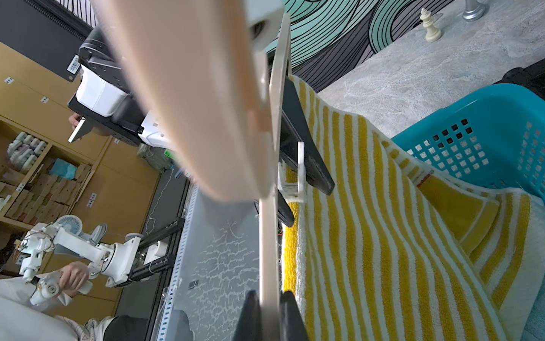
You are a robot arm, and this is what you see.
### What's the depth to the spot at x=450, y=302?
Roughly 225 mm.

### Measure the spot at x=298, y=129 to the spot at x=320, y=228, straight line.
Roughly 73 mm.

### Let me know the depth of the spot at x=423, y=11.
Roughly 456 mm.

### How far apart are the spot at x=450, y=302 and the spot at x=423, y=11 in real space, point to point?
Roughly 450 mm.

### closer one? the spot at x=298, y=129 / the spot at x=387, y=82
The spot at x=298, y=129.

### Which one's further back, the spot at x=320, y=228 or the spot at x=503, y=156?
The spot at x=503, y=156.

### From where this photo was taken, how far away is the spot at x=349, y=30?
Roughly 593 mm.

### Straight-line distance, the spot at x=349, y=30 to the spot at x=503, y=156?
Roughly 413 mm.

